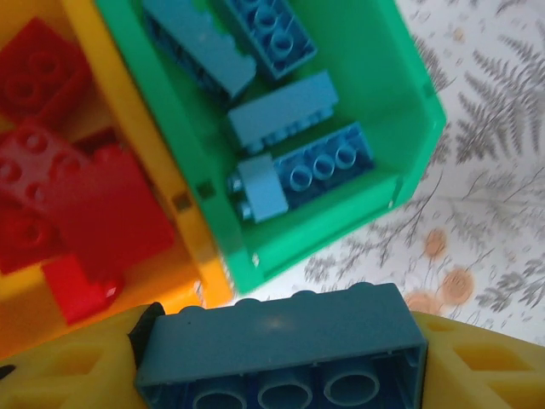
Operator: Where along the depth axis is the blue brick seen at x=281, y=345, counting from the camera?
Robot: 73 millimeters
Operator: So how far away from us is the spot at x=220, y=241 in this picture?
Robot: 131 millimeters
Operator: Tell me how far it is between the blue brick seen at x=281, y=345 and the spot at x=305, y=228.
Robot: 102 millimeters
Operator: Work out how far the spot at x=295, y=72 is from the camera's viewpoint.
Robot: 201 millimeters
